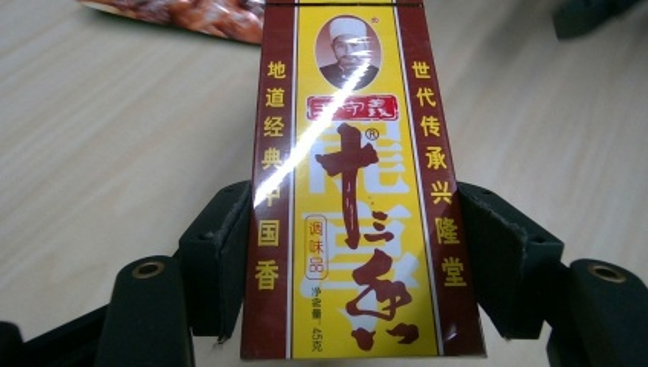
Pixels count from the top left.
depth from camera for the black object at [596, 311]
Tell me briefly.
The black object at [596, 311] sits about 2.2 in away.
